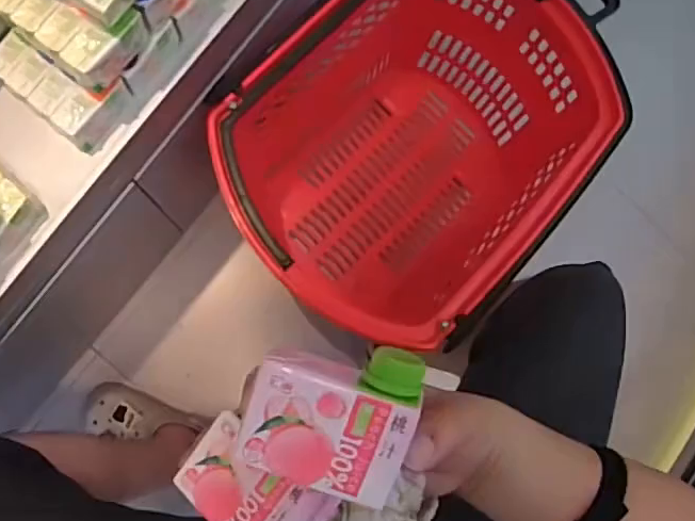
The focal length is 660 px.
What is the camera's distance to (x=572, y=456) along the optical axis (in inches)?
14.34

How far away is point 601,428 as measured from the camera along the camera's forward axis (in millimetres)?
602

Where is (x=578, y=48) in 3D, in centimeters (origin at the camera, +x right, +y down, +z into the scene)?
(31.2, -25.2, 78.4)

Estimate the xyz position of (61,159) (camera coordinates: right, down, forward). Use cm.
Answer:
(-27.0, -9.5, 57.8)

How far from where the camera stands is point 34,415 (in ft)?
3.165

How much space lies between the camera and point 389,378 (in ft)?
0.896

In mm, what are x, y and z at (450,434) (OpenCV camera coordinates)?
(49, 77, 288)

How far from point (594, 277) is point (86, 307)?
729 millimetres

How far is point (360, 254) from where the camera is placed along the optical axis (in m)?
1.081

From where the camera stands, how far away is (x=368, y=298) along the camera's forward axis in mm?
1046

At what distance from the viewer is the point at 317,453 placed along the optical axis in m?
0.274

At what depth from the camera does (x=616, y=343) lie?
0.630 metres

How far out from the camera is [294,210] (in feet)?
3.450
